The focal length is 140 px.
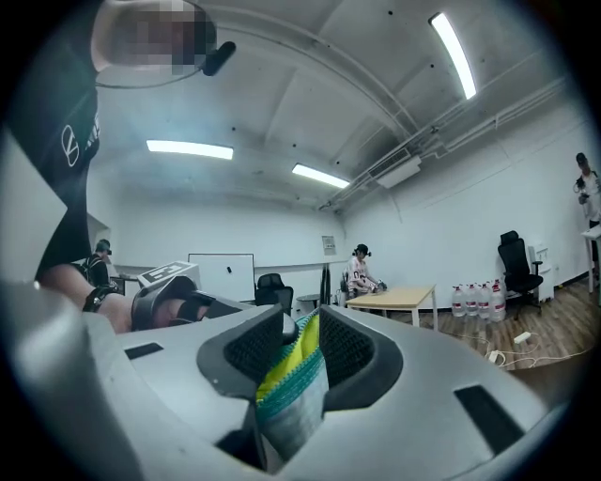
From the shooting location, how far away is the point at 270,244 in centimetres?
321.6

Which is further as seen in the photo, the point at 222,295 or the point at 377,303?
the point at 222,295

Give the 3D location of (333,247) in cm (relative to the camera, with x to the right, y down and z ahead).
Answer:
(100.3, 29.1, 407.9)

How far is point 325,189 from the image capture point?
3769 millimetres

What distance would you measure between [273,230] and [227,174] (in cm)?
164.0

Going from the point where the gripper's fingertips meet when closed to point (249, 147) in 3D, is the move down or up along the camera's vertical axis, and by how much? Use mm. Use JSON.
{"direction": "up", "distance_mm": 1711}

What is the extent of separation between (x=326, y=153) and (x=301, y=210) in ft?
5.420

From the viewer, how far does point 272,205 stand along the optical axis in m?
3.514

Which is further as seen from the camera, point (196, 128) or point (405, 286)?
point (405, 286)

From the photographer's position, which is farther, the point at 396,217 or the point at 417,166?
the point at 396,217

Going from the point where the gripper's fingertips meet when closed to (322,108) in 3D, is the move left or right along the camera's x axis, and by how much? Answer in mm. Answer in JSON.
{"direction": "right", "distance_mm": 371}

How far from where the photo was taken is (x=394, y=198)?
118.33 inches

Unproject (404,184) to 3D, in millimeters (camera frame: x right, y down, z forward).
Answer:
(2452, -1244, 2768)

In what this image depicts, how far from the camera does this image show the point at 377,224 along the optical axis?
11.217ft

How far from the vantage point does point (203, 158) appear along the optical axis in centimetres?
220.7

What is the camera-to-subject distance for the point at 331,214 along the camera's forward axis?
4414mm

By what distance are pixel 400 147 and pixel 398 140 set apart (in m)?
0.477

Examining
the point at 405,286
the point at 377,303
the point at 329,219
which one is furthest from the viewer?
the point at 329,219

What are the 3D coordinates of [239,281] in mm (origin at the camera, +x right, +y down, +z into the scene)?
(-1142, 838, 2535)

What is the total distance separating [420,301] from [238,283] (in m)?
2.776

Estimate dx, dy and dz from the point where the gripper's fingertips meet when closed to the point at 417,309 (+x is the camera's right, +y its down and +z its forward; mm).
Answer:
(1186, 668, 980)

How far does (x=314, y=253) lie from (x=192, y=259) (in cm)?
276.3

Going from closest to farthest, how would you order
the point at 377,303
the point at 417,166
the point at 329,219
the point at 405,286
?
the point at 377,303
the point at 417,166
the point at 405,286
the point at 329,219

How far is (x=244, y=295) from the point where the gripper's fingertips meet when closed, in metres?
2.820

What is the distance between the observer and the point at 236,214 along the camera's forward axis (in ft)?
9.857

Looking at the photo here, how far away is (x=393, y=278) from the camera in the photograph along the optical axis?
293.6 centimetres

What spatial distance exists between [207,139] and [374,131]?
305.3 centimetres
